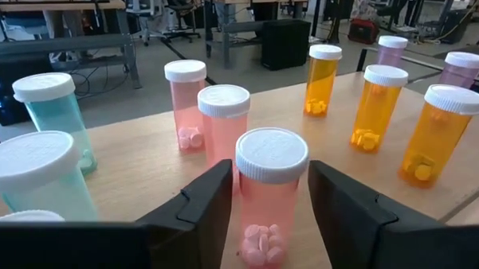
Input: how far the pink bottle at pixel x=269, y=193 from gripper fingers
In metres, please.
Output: about 0.018 m
